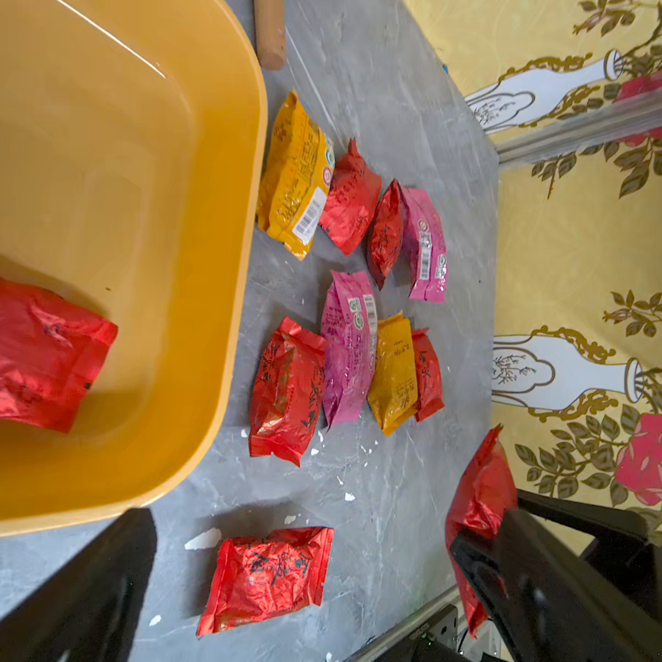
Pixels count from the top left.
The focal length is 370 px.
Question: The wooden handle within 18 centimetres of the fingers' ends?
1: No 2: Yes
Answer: 1

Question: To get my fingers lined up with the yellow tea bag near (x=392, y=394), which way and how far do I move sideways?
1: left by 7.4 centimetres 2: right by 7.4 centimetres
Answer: 2

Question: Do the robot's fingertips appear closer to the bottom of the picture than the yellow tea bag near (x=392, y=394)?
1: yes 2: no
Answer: 1

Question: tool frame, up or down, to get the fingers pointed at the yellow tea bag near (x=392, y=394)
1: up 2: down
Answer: 2

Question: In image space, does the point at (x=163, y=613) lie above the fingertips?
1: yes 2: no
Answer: 2

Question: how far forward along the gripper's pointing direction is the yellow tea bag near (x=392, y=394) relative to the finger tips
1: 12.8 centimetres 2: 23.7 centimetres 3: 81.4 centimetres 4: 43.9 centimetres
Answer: 2

